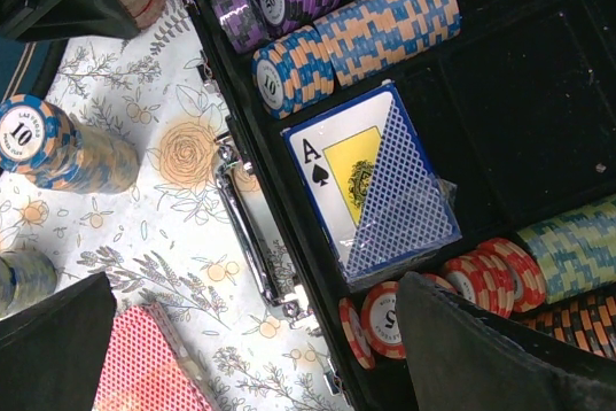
| camera range to the floral cloth near (151, 237) | 323 millimetres |
| camera range to the case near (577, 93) | 262 millimetres |
| lateral correction for the case | right |
| the floral cloth near (151, 237) lateral offset from the fingertips | left by 67 millimetres |
